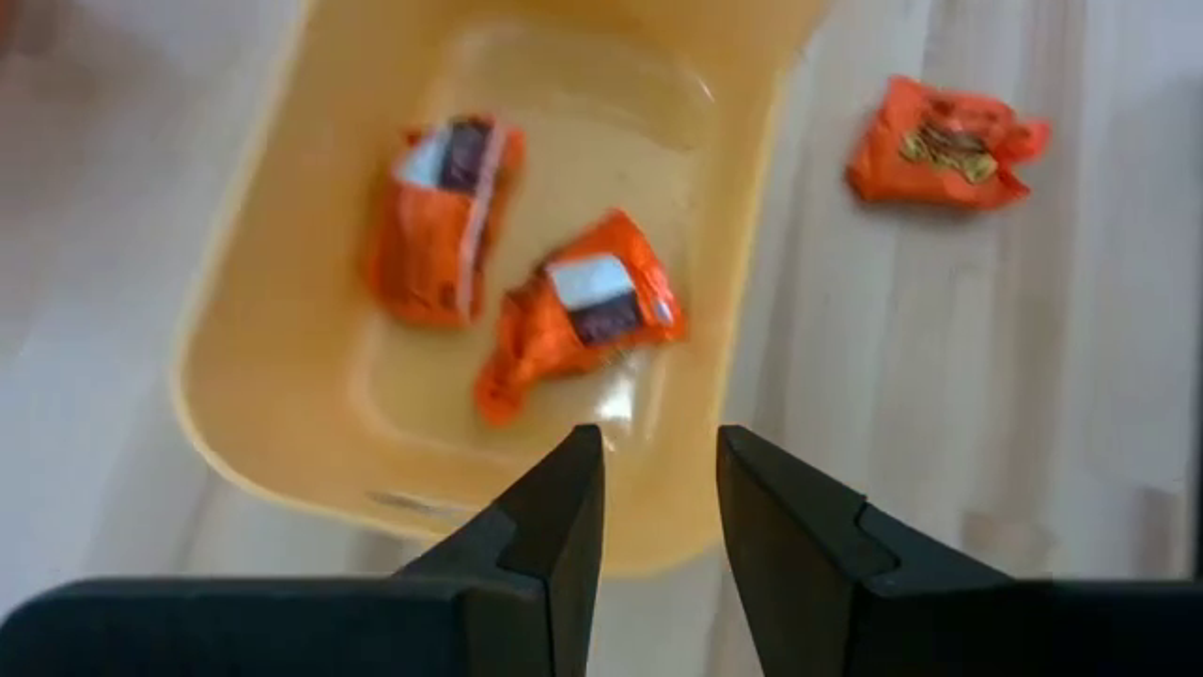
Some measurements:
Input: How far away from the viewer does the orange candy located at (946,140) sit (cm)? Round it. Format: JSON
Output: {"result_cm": 24}
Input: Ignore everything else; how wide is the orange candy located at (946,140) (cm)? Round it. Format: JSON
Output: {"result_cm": 6}
